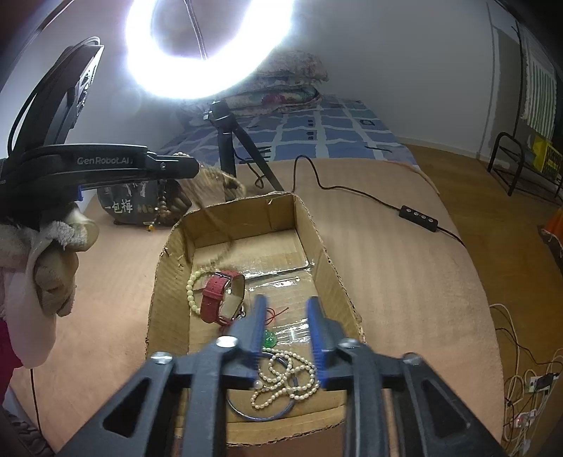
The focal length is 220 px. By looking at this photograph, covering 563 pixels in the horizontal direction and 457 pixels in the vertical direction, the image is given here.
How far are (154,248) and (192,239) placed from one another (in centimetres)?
9.9

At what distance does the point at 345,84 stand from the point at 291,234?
138.0 centimetres

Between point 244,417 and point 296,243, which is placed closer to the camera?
point 244,417

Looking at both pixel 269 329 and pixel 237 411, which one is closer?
pixel 237 411

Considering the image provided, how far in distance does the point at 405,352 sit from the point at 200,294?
24.5cm

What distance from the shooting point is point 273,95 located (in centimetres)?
85.2

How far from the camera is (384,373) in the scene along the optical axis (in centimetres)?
6.3

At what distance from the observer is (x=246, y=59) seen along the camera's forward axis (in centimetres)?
17.8

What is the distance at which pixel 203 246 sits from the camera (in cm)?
30.7

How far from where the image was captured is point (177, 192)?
35.7cm

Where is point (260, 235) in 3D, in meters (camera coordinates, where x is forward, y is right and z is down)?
(0.313, -0.033, -0.012)

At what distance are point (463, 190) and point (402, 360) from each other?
1.371m

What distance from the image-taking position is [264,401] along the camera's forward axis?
158 millimetres

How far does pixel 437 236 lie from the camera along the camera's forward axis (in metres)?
0.279

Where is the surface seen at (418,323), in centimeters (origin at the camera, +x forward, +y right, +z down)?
(19.7, 15.2, 8.9)

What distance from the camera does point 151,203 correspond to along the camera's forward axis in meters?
0.326

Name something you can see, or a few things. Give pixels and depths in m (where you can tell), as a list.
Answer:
- red-strap watch (218, 297): 0.185 m
- open cardboard box (327, 260): 0.199 m
- pale bead bracelet (190, 292)
- green bead (269, 340): 0.202 m
- pearl necklace (285, 381)
- inline switch (418, 216): 0.299 m
